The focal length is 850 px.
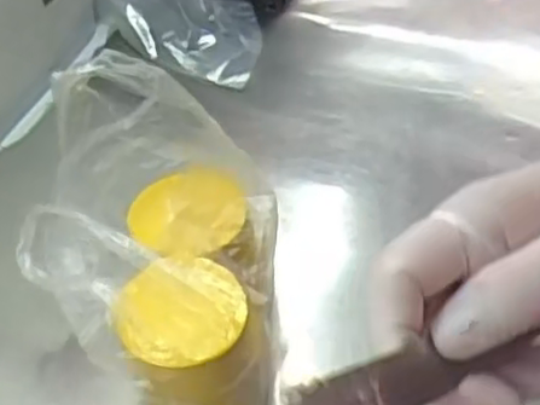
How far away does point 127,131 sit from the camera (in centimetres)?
51.1

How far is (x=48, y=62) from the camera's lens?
0.754 metres

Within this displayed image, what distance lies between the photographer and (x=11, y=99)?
0.696m

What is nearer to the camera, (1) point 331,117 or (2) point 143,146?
(2) point 143,146

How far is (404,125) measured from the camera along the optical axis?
0.685 m

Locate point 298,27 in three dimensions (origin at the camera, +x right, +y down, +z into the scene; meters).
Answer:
(0.026, -0.160, 0.778)

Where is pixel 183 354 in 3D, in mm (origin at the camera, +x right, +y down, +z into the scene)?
(-46, 80, 445)

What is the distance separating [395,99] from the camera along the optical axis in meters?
0.701

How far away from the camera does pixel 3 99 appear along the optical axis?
685 millimetres

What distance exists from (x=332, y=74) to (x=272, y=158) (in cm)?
11.2

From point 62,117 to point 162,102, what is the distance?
0.191ft

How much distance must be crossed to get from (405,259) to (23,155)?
0.500m

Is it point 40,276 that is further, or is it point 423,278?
point 40,276

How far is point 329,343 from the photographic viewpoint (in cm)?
54.4

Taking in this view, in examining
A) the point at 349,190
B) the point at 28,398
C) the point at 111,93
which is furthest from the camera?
the point at 349,190

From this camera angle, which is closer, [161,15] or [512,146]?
[512,146]

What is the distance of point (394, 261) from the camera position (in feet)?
0.863

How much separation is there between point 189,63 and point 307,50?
105 mm

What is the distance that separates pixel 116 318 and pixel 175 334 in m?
0.033

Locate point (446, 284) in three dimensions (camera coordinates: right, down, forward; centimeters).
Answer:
(5.5, 2.6, 26.9)

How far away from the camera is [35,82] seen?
0.746 meters

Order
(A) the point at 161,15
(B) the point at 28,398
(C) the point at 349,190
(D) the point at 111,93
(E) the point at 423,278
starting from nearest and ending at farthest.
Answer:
(E) the point at 423,278 < (D) the point at 111,93 < (B) the point at 28,398 < (C) the point at 349,190 < (A) the point at 161,15

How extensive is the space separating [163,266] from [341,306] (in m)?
0.136
